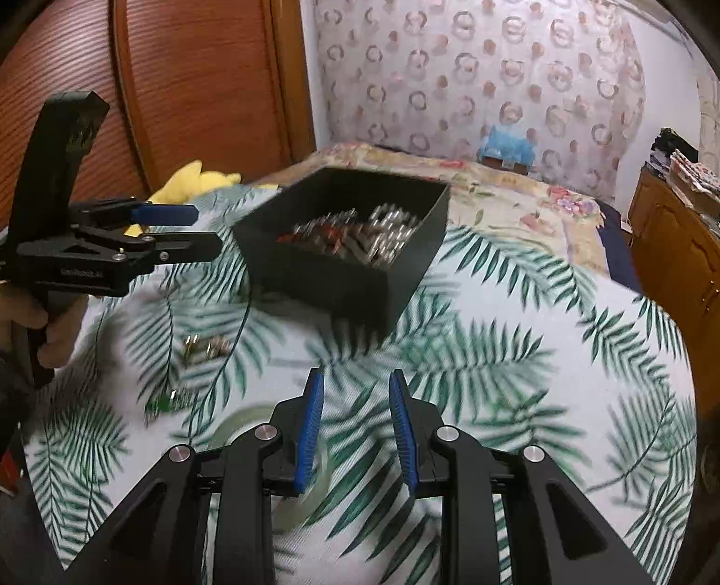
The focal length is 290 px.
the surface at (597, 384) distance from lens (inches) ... 5.3
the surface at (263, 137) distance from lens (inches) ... 44.1
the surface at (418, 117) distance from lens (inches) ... 68.0
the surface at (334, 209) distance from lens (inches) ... 11.3
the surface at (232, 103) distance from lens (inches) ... 35.3
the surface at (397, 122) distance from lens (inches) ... 71.7
